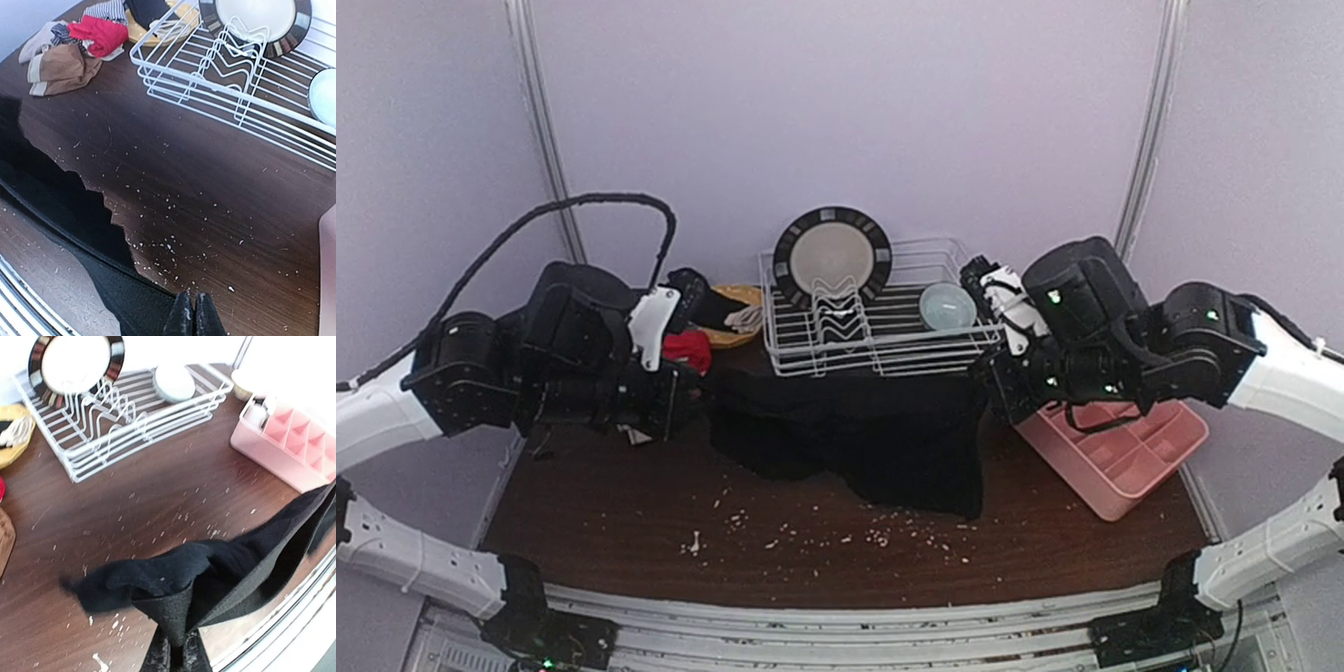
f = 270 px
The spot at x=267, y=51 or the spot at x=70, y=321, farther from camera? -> spot at x=267, y=51
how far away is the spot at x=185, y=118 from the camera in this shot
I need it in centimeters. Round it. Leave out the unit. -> 46
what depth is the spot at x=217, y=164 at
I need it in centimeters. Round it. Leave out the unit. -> 42
